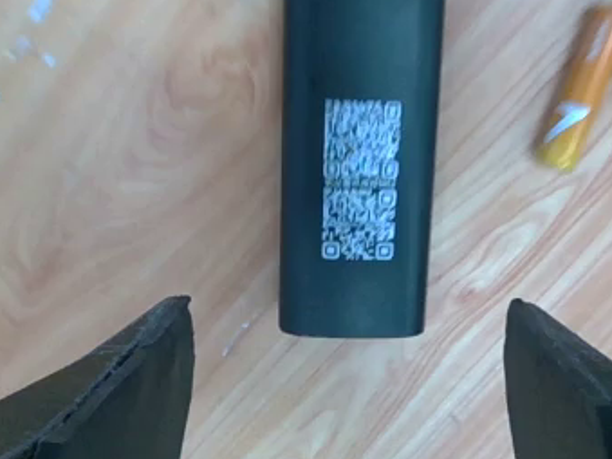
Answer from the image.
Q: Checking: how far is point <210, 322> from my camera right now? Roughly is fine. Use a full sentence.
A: Relative to the camera, point <210, 322> sits at a depth of 9 inches.
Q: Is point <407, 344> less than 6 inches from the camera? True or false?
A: false
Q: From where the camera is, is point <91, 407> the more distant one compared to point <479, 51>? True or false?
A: false
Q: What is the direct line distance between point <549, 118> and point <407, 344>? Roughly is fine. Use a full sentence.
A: As the crow flies, point <549, 118> to point <407, 344> is 3 inches.
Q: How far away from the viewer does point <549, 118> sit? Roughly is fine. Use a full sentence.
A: The distance from the camera to point <549, 118> comes out to 8 inches.
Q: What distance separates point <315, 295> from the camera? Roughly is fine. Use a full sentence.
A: The camera sees point <315, 295> at a depth of 8 inches.
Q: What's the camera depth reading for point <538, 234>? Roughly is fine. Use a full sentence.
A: Judging by eye, point <538, 234> is 8 inches from the camera.
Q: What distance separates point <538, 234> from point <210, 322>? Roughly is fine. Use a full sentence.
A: The estimated distance from point <210, 322> to point <538, 234> is 4 inches.
